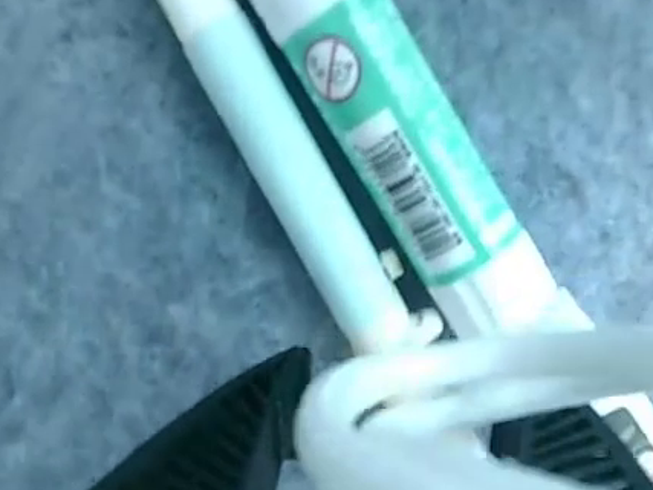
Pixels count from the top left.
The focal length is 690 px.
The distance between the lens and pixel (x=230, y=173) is 4.9 inches.
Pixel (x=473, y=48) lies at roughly 4.7 inches from the camera.
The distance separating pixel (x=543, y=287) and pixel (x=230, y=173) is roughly 2.3 inches.
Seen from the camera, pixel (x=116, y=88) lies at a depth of 4.8 inches.
